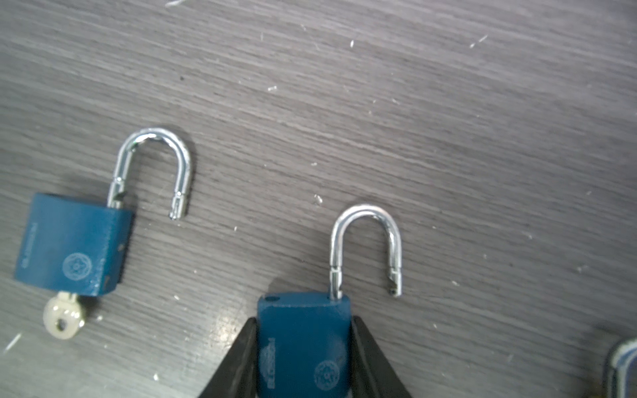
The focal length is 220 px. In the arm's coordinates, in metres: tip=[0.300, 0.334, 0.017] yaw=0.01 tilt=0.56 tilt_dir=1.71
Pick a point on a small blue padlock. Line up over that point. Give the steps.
Small blue padlock: at (304, 321)
Spot straight below the gripper: (301, 328)
Offset right in the picture ≈ 0.002 m
Offset up in the picture ≈ 0.007 m
Picture right, in the arm's axes = (cos(yaw), sin(yaw)) = (cos(0.01), sin(0.01)) = (1.000, 0.010)
Picture up, in the arm's axes = (-sin(yaw), cos(yaw)) = (-0.010, 1.000)
Move = offset right × picture right + offset up × picture up = 0.002 × (1.000, 0.010) + 0.007 × (-0.010, 1.000) = (0.002, 0.007) m
New position = tip + move = (0.300, 0.334) + (0.002, 0.007) = (0.302, 0.341) m
Length of the move = √(0.002² + 0.007²) = 0.007 m
Lined up to begin with (within 0.02 m)? 0.007 < 0.02, so yes
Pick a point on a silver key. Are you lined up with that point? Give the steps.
Silver key: at (63, 317)
Spot straight below the gripper: (301, 328)
Offset right in the picture ≈ -0.103 m
Offset up in the picture ≈ 0.004 m
Picture right, in the arm's axes = (cos(yaw), sin(yaw)) = (cos(0.01), sin(0.01)) = (1.000, 0.010)
Picture up, in the arm's axes = (-sin(yaw), cos(yaw)) = (-0.010, 1.000)
Move = offset right × picture right + offset up × picture up = -0.103 × (1.000, 0.010) + 0.004 × (-0.010, 1.000) = (-0.103, 0.003) m
New position = tip + move = (0.300, 0.334) + (-0.103, 0.003) = (0.197, 0.337) m
Length of the move = √((-0.103)² + 0.003²) = 0.103 m
Lined up (within 0.02 m)? 0.103 ≥ 0.02, so no
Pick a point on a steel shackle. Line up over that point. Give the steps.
Steel shackle: at (361, 210)
Spot straight below the gripper: (301, 328)
Offset right in the picture ≈ 0.027 m
Offset up in the picture ≈ 0.047 m
Picture right, in the arm's axes = (cos(yaw), sin(yaw)) = (cos(0.01), sin(0.01)) = (1.000, 0.010)
Picture up, in the arm's axes = (-sin(yaw), cos(yaw)) = (-0.010, 1.000)
Move = offset right × picture right + offset up × picture up = 0.027 × (1.000, 0.010) + 0.047 × (-0.010, 1.000) = (0.027, 0.047) m
New position = tip + move = (0.300, 0.334) + (0.027, 0.047) = (0.327, 0.381) m
Length of the move = √(0.027² + 0.047²) = 0.054 m
Lined up to begin with (within 0.02 m)? 0.054 ≥ 0.02, so no
